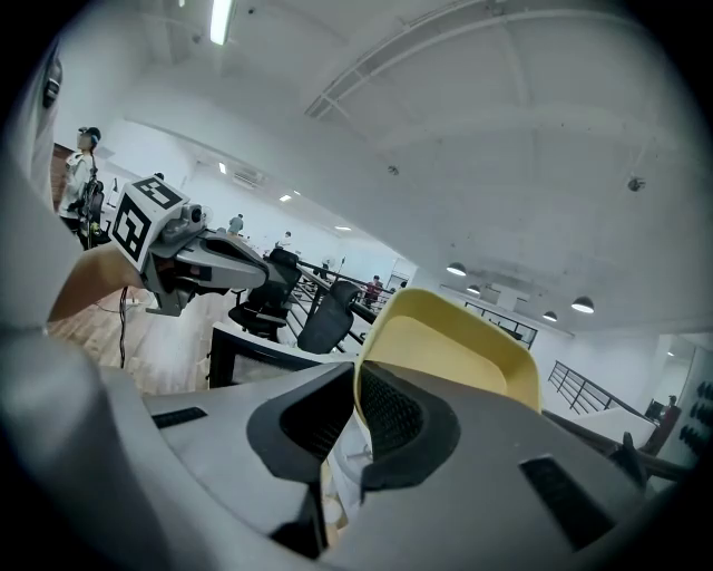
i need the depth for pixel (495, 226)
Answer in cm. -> 319.9 cm.
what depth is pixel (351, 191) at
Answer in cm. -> 324.3 cm.
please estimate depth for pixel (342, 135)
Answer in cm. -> 254.1 cm.
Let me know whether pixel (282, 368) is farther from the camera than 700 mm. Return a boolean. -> False
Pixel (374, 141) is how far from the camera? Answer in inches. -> 100.4 in.
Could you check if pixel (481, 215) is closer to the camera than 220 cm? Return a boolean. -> False
